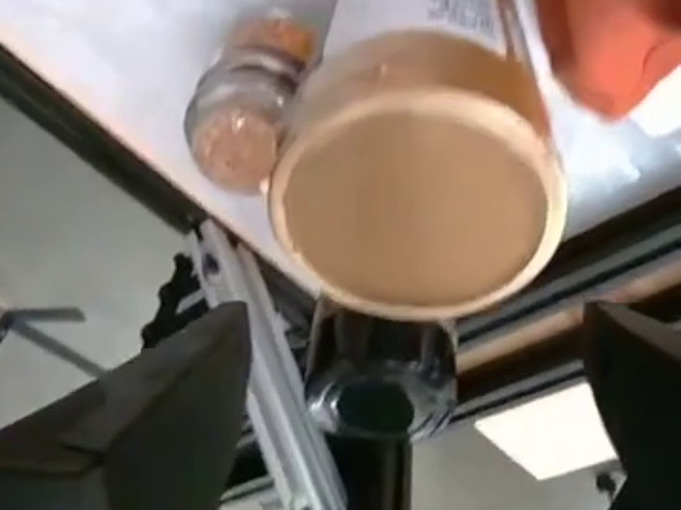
Question: How would you describe where the slim brownish jar is, relative to the fingers, on all three gripper axes?
A) left by 1.8 in, then up by 0.8 in, then forward by 3.2 in
B) right by 1.8 in, then up by 0.8 in, then forward by 3.2 in
Answer: A)

